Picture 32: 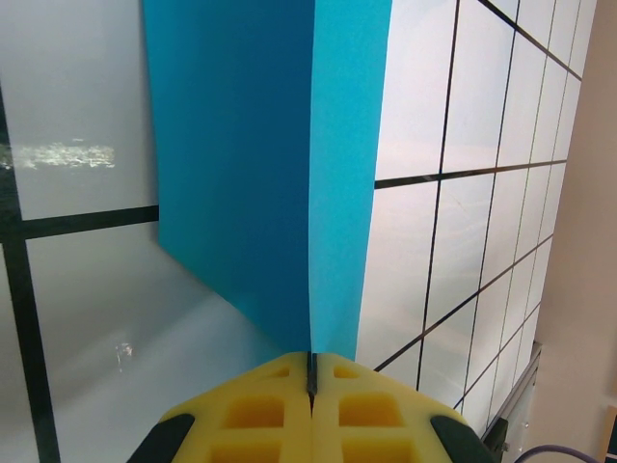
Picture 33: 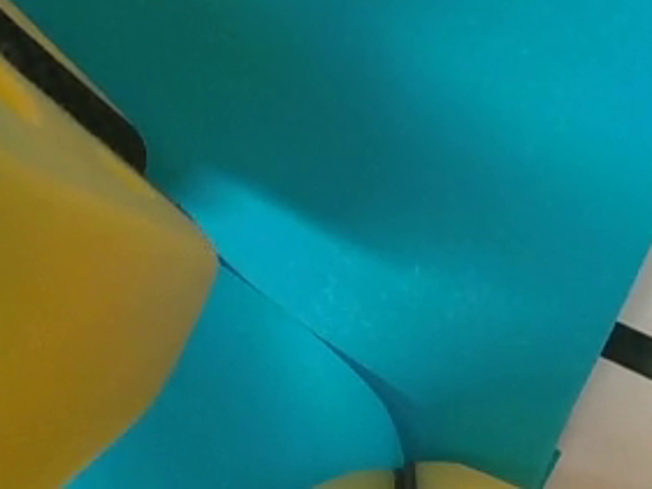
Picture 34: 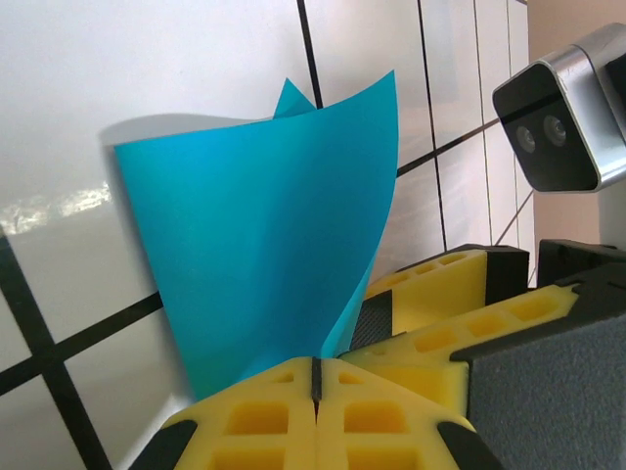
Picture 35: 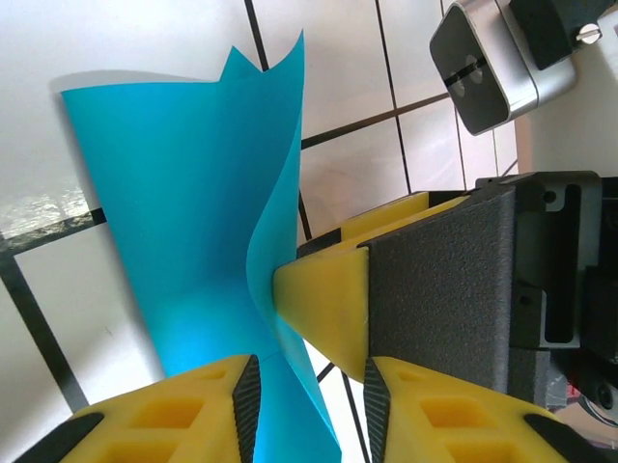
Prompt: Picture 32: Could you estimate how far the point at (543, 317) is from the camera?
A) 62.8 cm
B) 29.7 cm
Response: A)

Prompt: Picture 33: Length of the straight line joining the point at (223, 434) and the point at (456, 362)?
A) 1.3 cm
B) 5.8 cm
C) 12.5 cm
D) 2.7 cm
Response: D)

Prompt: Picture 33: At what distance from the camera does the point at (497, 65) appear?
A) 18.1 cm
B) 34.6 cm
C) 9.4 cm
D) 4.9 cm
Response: C)

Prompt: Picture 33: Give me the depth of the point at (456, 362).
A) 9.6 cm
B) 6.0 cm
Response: A)

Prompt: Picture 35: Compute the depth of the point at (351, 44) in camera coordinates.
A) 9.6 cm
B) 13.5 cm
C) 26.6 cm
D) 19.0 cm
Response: D)

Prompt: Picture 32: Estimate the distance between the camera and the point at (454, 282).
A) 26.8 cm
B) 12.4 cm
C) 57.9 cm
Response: A)

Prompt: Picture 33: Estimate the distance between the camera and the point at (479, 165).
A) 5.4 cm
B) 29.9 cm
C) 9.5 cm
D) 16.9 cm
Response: C)

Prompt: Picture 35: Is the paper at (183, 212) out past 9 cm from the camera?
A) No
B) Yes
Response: B)

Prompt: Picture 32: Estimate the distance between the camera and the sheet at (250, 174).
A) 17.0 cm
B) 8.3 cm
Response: B)

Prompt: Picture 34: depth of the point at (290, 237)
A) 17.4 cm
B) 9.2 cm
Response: B)

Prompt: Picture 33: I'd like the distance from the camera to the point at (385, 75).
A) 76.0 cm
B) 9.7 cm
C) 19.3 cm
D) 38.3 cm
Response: B)

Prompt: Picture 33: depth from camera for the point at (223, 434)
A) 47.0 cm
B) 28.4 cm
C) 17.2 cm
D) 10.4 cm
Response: D)

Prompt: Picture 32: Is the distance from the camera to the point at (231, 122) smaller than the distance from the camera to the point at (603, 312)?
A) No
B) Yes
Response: B)

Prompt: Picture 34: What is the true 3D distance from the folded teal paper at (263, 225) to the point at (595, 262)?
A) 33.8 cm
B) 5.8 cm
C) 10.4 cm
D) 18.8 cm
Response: C)

